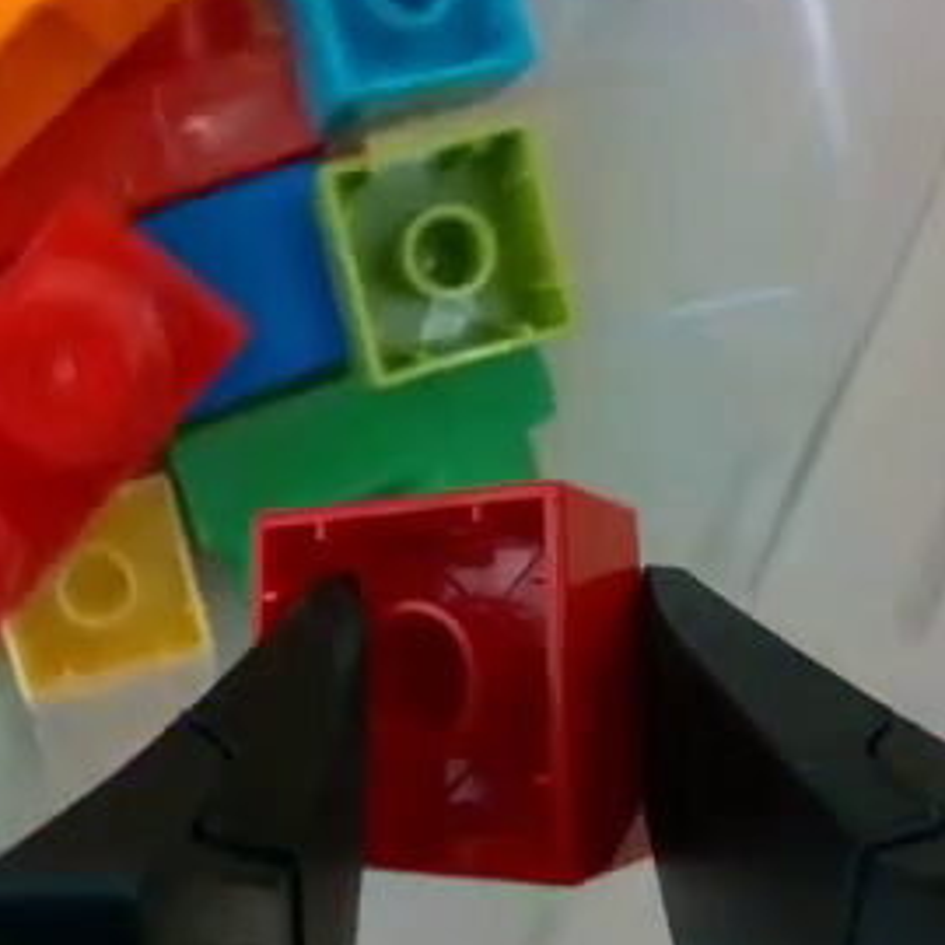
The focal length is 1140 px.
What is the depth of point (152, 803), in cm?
6.4
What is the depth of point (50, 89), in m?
0.15
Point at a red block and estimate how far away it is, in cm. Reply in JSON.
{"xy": [460, 687], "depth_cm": 9.6}
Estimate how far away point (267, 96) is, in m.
0.17
